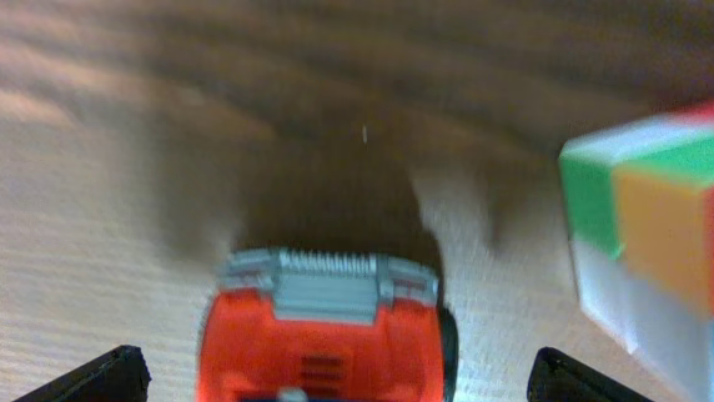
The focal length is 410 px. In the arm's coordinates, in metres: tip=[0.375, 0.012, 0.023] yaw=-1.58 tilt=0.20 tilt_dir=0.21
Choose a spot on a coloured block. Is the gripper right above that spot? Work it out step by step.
Coloured block: pixel (582, 169)
Spot straight below the gripper: (327, 369)
Gap right in the image: about 0.062 m
Gap up in the image: about 0.046 m
Image right, in the arm's axes = (cos(yaw), sin(yaw)) = (cos(-1.58), sin(-1.58)) = (-0.009, -1.000)
Image up, in the arm's axes = (-sin(yaw), cos(yaw)) = (1.000, -0.009)
Move = gap right * image right + gap up * image up = 0.062 * (-0.009, -1.000) + 0.046 * (1.000, -0.009) = (0.045, -0.062) m
Goal = tip + move = (0.375, 0.012) + (0.045, -0.062) = (0.420, -0.050) m
Length of the move = sqrt(0.045^2 + (-0.062)^2) = 0.077 m
Lined up (within 0.02 m)? 0.077 >= 0.02, so no
